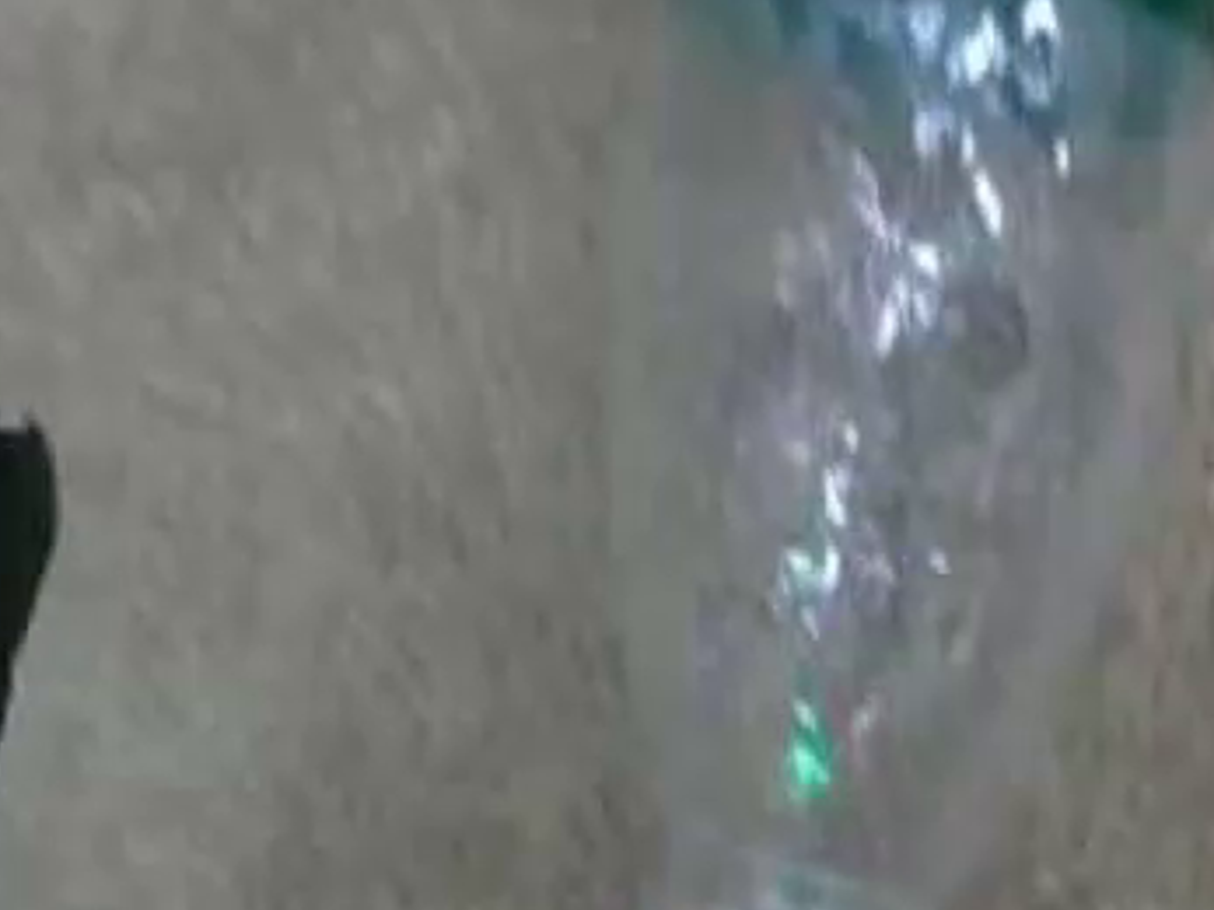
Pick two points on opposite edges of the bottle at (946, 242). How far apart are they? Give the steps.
Physical size ≈ 5.2 cm
Edges: (646, 197), (1178, 277)
Size in the image = √((1178 − 646)² + (277 − 197)²) = 538 px
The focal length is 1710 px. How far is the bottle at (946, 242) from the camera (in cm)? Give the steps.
Depth = focal length × physical size / size in the image = 1710 × 5.2 / 538 = 16.5 cm
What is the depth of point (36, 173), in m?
0.202
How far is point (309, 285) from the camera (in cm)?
20.1
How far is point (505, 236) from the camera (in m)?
0.201
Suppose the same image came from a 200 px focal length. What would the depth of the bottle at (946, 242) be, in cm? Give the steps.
Depth = focal length × physical size / size in the image = 200 × 5.2 / 538 = 1.9 cm
